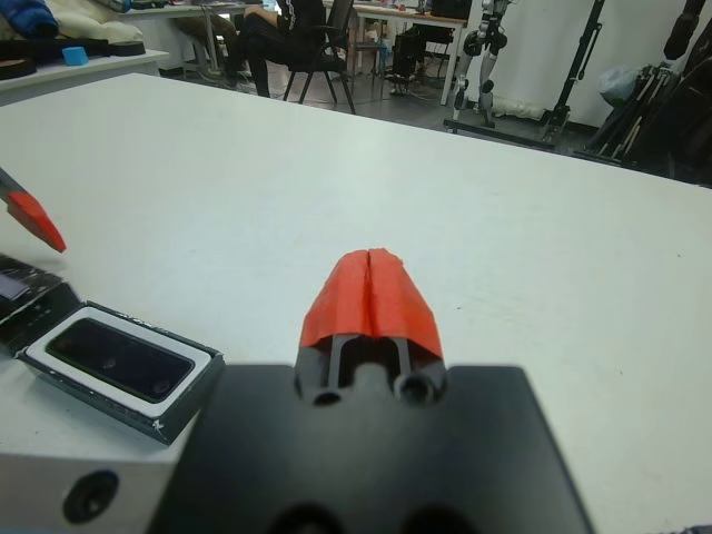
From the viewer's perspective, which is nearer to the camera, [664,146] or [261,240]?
[261,240]

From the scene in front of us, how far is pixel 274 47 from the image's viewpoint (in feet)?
7.124

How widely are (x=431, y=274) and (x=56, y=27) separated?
113.7cm

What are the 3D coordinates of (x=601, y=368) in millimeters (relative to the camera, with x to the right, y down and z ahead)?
(155, 53, 218)

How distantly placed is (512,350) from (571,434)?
58 mm

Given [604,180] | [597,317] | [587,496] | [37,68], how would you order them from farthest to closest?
[37,68]
[604,180]
[597,317]
[587,496]

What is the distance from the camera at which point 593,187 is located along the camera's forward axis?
1.417ft

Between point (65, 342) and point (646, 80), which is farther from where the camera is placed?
point (646, 80)

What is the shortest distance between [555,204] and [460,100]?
2552 mm

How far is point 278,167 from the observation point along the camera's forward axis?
42.1 centimetres

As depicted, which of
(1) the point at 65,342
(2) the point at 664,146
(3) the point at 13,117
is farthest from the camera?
(2) the point at 664,146

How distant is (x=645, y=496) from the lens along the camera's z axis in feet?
0.528

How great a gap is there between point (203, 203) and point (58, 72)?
0.822 m

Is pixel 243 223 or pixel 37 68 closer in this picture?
pixel 243 223

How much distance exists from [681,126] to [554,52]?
128.7 cm

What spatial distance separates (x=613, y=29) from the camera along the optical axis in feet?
7.161

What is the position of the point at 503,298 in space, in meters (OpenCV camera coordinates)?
(0.108, 0.008, 0.263)

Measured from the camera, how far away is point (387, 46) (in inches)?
118.82

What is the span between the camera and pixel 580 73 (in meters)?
2.213

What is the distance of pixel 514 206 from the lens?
1.246 feet

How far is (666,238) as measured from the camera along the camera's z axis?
348 mm

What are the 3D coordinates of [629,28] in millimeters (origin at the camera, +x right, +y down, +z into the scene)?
(1750, -1736, 2137)

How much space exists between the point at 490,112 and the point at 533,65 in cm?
45.3
